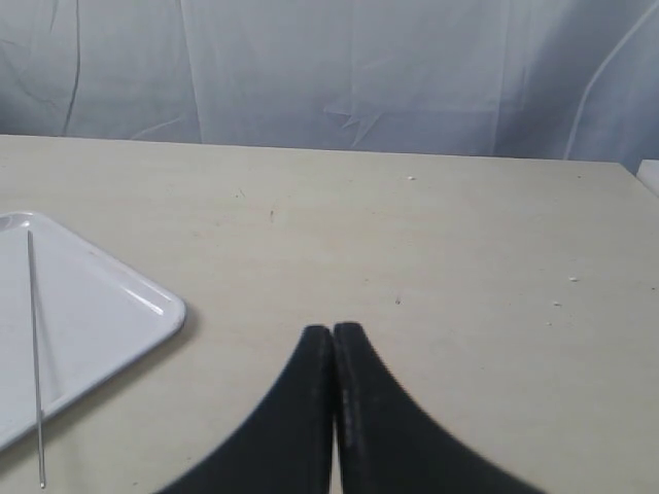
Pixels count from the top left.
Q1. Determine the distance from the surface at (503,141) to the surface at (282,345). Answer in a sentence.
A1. The Euclidean distance from the surface at (503,141) to the surface at (282,345) measures 59.9 cm.

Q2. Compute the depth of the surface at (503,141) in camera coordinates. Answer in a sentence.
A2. From the lens, the surface at (503,141) is about 82.4 cm away.

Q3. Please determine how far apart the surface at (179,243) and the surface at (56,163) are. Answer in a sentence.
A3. The 3D distance between the surface at (179,243) and the surface at (56,163) comes to 29.2 cm.

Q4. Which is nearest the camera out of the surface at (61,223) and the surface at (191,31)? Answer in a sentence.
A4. Of the surface at (61,223) and the surface at (191,31), the shallower in depth is the surface at (61,223).

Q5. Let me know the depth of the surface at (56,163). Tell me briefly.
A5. The depth of the surface at (56,163) is 66.7 cm.

